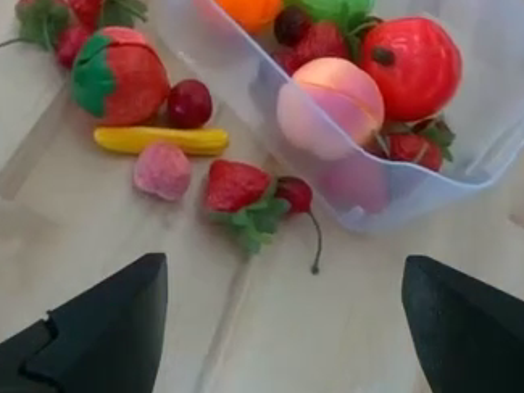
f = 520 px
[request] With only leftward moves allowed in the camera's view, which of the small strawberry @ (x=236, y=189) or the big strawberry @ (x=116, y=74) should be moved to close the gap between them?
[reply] The small strawberry
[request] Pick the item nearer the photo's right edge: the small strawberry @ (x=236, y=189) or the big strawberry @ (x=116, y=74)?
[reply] The small strawberry
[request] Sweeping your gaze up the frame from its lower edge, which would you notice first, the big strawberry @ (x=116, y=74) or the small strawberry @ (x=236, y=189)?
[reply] The small strawberry
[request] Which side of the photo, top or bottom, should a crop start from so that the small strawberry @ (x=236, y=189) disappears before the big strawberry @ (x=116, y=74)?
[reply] Bottom
